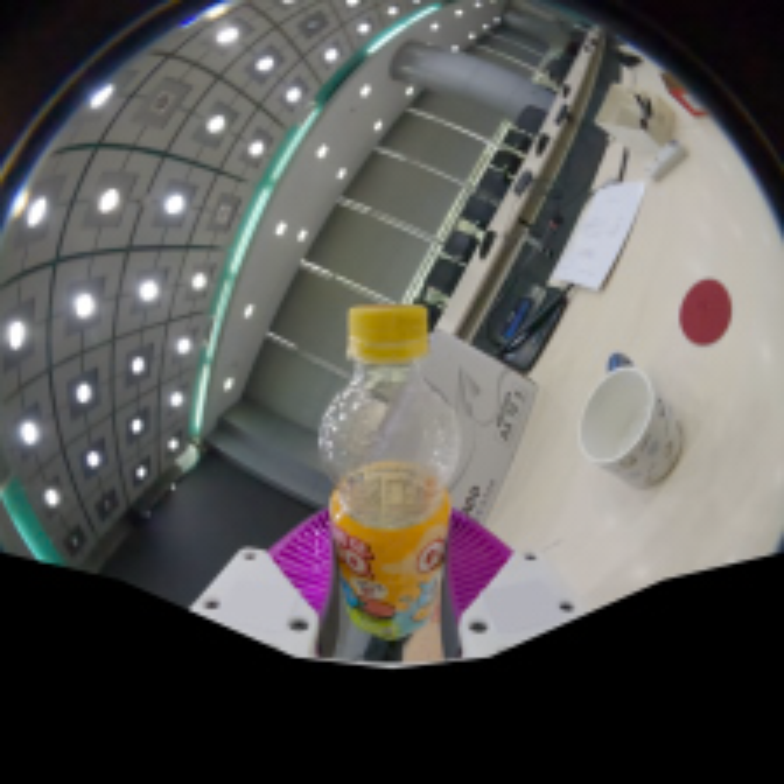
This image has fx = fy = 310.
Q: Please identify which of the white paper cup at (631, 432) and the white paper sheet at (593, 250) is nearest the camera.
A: It's the white paper cup.
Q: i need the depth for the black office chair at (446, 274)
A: I'd say 169.6 inches.
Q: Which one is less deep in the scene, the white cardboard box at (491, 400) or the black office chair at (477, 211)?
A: That's the white cardboard box.
